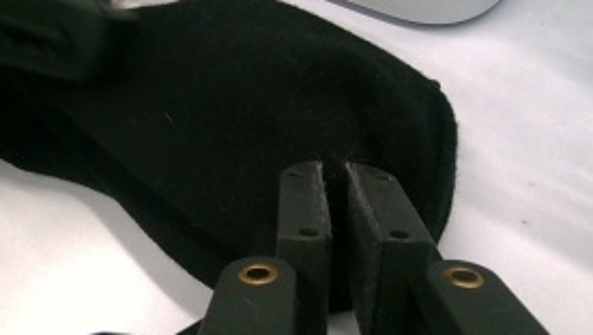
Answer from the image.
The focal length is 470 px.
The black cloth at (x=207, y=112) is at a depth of 12 cm.
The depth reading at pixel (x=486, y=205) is 13 cm.
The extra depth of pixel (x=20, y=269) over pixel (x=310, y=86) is 2 cm.
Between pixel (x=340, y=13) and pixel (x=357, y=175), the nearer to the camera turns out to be pixel (x=357, y=175).
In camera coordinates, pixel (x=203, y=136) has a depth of 11 cm.
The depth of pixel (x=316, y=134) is 11 cm.
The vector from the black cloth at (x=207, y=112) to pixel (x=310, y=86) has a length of 3 cm.
